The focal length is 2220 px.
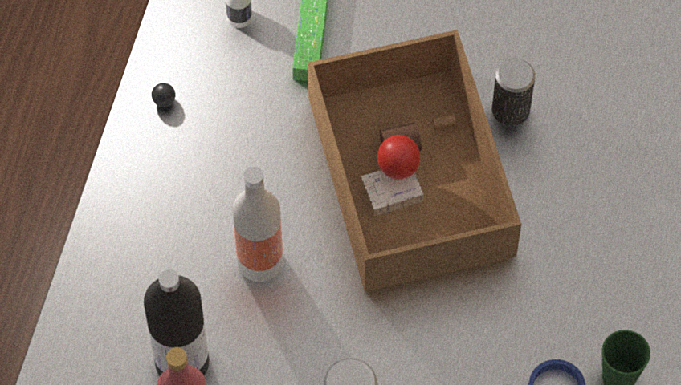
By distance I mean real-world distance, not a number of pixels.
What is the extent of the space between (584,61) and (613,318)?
1.612 ft

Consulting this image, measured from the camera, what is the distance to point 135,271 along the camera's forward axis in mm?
3657

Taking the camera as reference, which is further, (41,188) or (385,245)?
(41,188)

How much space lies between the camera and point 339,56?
146.04 inches

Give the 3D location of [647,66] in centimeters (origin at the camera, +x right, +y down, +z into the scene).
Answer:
(53.2, -21.8, 383.9)

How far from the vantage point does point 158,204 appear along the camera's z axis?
3.71 meters

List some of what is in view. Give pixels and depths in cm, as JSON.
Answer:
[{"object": "bottle", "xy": [176, 320], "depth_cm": 334.9}]

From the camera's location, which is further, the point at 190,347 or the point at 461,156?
the point at 461,156

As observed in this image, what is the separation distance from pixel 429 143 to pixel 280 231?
1.172 ft

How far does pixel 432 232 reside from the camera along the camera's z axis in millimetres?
3687

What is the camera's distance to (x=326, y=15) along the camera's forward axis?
3.88 metres

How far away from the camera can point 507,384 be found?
3562 millimetres

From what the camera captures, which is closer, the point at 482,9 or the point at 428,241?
the point at 428,241

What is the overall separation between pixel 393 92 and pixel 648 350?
0.67 m

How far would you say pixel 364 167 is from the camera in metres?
3.74

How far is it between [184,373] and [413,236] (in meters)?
0.57

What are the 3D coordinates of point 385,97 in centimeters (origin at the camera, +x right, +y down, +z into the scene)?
(7.7, -16.4, 380.8)

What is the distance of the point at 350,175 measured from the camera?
12.260 feet
